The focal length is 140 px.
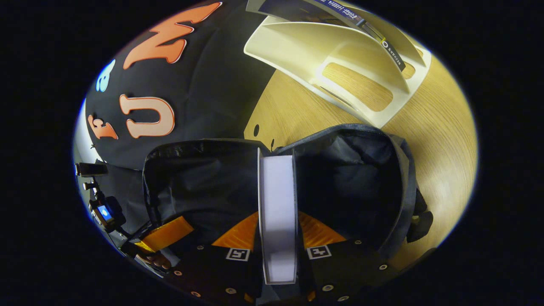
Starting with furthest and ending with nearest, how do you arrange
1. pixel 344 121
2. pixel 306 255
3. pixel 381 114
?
pixel 344 121 → pixel 381 114 → pixel 306 255

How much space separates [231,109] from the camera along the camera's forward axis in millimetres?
578

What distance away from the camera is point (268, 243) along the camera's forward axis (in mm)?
98

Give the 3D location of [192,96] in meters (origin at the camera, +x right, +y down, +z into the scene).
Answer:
(-0.324, -0.276, 0.431)

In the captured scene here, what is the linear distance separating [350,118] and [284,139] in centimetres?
19.6

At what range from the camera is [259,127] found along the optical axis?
52.8 cm

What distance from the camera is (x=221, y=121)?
2.019 ft

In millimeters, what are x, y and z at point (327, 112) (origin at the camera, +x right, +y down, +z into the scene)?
(105, -96, 236)

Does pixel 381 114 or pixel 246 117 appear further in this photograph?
pixel 246 117

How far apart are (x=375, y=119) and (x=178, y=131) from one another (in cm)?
74.1

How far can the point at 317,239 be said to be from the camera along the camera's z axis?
0.078 m

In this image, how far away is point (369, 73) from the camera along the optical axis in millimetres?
140

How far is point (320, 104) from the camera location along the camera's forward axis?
252 millimetres

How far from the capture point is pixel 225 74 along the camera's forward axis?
15.94 inches

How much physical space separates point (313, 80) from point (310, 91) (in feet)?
0.110

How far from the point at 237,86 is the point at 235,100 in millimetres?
77

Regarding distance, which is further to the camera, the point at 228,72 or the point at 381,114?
the point at 228,72

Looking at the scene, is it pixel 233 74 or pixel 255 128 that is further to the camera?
pixel 255 128

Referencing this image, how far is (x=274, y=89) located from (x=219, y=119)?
0.312 m

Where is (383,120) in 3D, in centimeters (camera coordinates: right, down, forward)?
(15.7, -5.8, 13.7)

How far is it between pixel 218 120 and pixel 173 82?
0.313 m

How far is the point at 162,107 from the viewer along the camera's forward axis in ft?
1.296

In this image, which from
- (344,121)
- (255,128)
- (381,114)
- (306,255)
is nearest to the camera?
(306,255)
